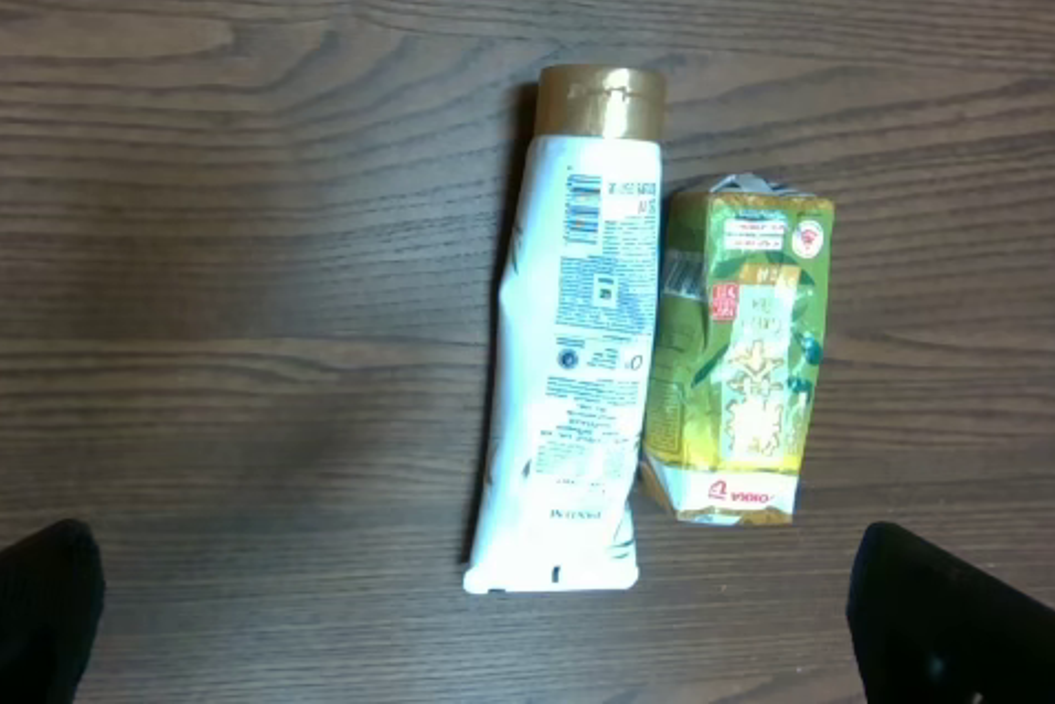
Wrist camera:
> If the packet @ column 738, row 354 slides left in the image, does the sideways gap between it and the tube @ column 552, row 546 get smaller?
yes
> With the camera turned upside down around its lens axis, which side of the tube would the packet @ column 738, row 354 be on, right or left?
left
